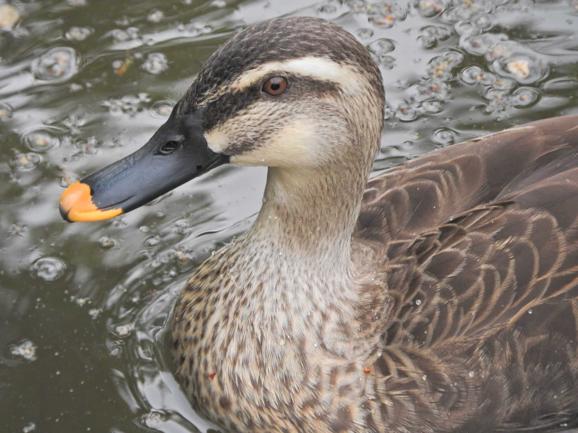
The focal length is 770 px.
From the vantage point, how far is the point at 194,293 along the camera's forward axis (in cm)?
371

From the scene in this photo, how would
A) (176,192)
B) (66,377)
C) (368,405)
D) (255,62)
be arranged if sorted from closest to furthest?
(255,62), (368,405), (66,377), (176,192)

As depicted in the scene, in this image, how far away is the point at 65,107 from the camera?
4.95 metres

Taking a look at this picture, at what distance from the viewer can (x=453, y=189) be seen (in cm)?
353

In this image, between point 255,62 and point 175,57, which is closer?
point 255,62

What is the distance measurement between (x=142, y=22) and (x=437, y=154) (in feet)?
8.64

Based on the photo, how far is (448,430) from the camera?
125 inches

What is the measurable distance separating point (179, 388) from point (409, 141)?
216cm

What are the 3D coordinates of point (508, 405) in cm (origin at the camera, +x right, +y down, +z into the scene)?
(90, 77, 315)

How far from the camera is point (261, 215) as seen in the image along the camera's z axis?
128 inches

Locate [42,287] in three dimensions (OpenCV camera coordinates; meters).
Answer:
(-1.32, 0.38, 4.12)

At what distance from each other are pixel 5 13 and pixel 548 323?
168 inches

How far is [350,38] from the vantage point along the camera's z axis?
8.95 feet

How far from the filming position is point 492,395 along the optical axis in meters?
3.12

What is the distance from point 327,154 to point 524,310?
1028 mm

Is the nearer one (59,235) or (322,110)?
(322,110)

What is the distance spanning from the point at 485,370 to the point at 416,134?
2.12 meters

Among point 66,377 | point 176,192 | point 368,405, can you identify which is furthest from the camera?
point 176,192

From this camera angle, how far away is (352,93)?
8.97 ft

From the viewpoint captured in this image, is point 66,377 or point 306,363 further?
point 66,377

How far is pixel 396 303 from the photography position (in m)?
3.25

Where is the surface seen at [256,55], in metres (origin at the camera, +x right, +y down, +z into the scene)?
(-0.11, -0.55, 2.63)

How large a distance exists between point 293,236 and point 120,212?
73cm
